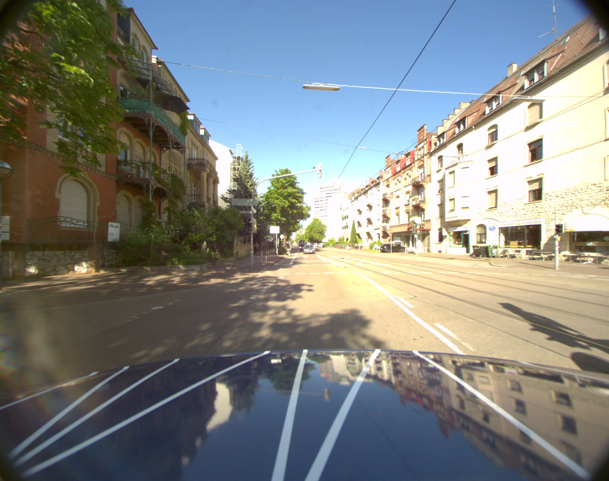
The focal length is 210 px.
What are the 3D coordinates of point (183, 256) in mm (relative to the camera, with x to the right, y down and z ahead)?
(-6421, 689, 11205)

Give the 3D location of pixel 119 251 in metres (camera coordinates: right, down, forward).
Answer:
(-9.17, 0.43, 10.54)

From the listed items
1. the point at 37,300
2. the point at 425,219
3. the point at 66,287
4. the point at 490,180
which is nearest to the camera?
the point at 37,300

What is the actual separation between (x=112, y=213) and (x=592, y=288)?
22.5 m

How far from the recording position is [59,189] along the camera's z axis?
31.4ft

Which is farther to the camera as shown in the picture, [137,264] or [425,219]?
[425,219]

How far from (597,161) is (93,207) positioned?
1264 inches

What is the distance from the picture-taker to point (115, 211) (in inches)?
507

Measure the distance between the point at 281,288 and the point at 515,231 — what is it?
92.3 feet

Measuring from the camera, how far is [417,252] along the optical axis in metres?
28.7

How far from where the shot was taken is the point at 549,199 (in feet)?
58.2

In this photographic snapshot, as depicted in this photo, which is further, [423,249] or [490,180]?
[423,249]

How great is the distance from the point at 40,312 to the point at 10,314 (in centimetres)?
56

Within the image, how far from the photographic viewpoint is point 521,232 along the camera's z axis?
1980 cm

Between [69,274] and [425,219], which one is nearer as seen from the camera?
[69,274]

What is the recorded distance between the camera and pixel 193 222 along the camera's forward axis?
17.0 m

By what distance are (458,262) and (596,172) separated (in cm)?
1041

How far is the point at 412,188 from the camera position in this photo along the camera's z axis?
37186 mm

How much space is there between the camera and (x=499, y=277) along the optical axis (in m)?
10.4

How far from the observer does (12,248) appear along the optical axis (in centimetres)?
807

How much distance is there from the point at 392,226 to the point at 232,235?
120 ft

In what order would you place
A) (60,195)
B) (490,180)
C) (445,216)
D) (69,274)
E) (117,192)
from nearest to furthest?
(69,274)
(60,195)
(117,192)
(490,180)
(445,216)

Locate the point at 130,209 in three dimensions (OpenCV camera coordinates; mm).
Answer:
(-11625, -2184, 14163)
